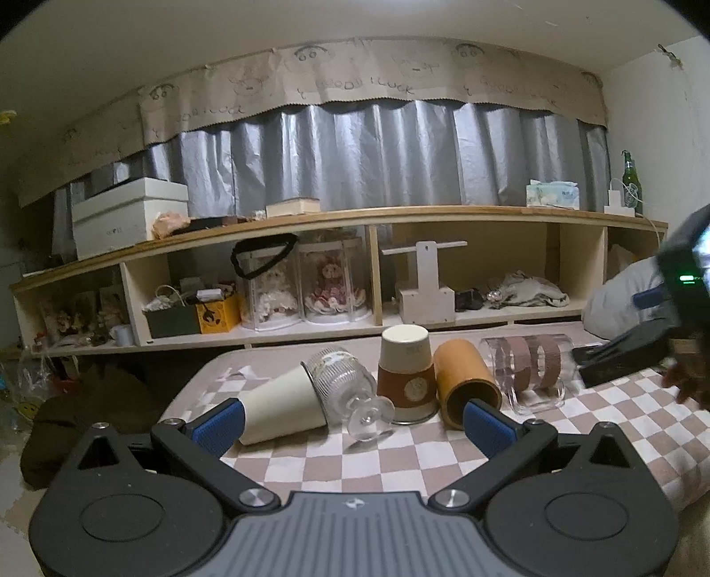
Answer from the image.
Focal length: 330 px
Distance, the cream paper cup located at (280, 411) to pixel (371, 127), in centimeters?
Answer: approximately 96.1 cm
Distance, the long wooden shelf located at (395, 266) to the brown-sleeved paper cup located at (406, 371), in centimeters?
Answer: approximately 59.9 cm
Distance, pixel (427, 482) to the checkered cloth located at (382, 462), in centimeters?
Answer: approximately 5.5 cm
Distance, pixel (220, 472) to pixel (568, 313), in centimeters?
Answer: approximately 97.6 cm
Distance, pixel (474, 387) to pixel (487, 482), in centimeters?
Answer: approximately 33.3 cm
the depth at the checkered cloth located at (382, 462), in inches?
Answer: approximately 12.8 in
